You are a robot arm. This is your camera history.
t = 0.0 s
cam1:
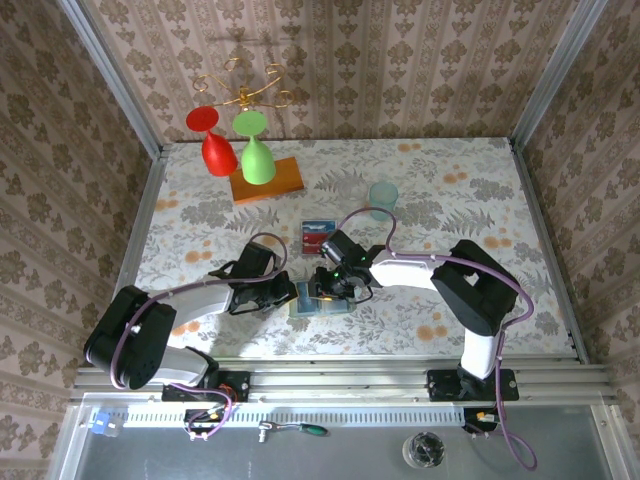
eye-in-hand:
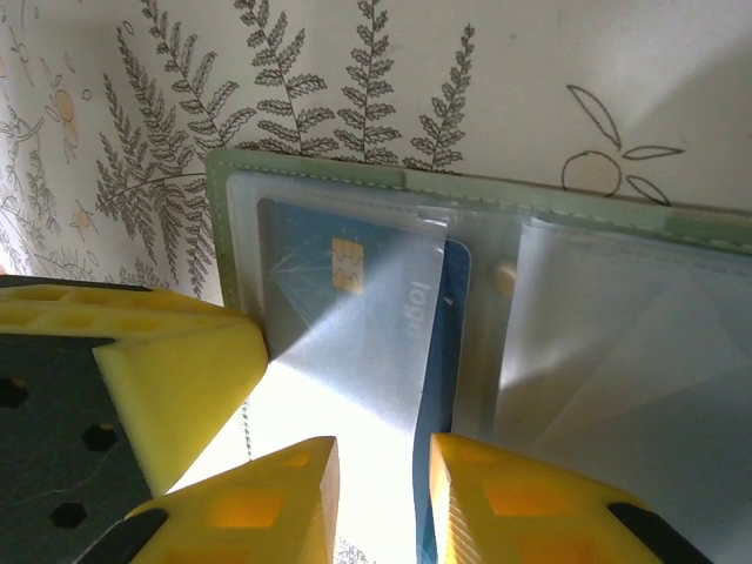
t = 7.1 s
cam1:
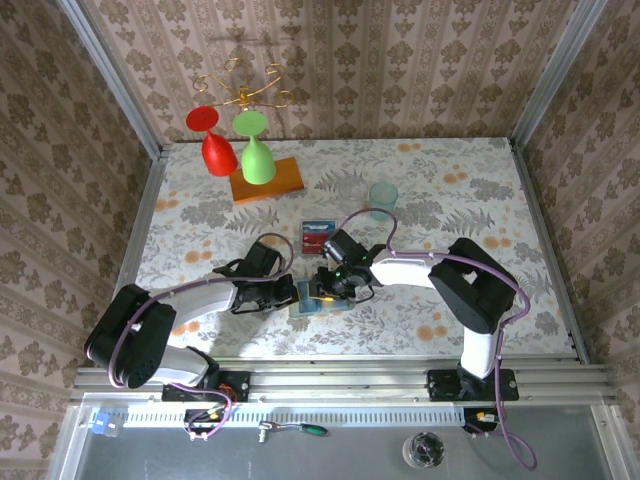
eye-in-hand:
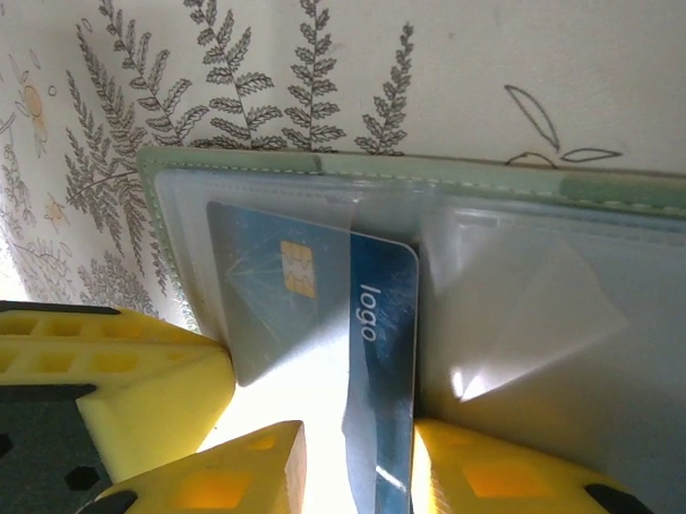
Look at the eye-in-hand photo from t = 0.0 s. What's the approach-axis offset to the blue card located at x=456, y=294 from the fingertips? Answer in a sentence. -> Along the tool axis, the blue card located at x=456, y=294 sits beyond the tool tip by 0.007 m.
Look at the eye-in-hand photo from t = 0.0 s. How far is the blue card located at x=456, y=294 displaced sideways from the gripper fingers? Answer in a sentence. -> The side offset from the fingertips to the blue card located at x=456, y=294 works out to 0.013 m right.
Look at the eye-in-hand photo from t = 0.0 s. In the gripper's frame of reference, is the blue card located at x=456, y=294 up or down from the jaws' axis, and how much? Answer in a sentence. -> Aligning the fingers with the blue card located at x=456, y=294, as seen in the wrist camera, takes a vertical move of 0.033 m up.
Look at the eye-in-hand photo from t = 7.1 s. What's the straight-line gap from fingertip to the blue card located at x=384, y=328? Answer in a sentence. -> The blue card located at x=384, y=328 lies roughly 0.027 m from the fingertips.
